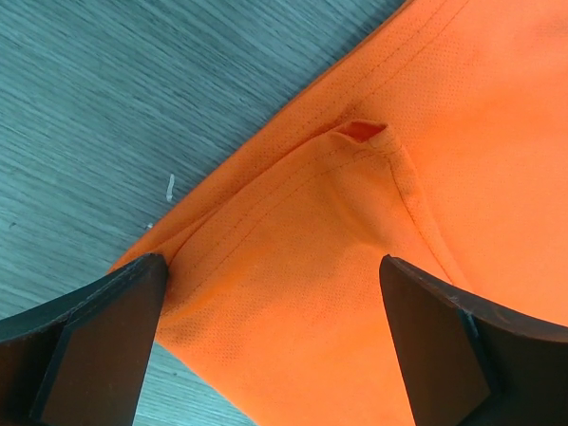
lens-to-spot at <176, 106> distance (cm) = 14.1
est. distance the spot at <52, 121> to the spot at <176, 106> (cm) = 4.4
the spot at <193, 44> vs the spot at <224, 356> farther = spot at <224, 356>
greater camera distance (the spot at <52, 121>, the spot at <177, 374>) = spot at <177, 374>
